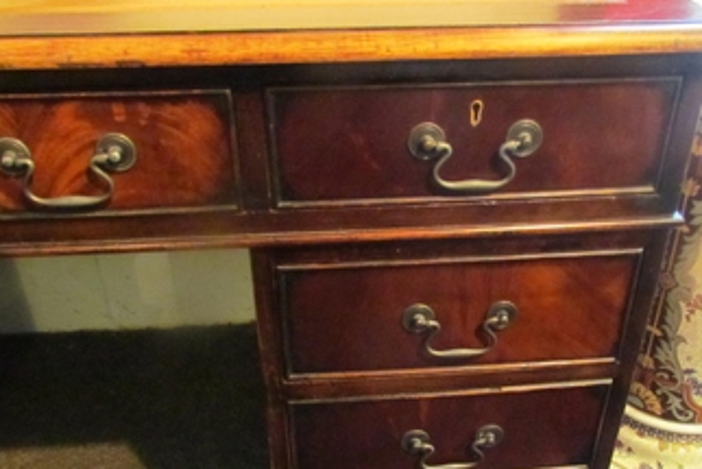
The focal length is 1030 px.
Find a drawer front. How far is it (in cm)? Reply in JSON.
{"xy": [474, 136], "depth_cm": 92.4}
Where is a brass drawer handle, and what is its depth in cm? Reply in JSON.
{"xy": [97, 169], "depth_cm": 90.1}
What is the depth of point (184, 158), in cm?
91.2
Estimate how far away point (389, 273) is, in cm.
100.4
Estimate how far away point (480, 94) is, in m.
0.905
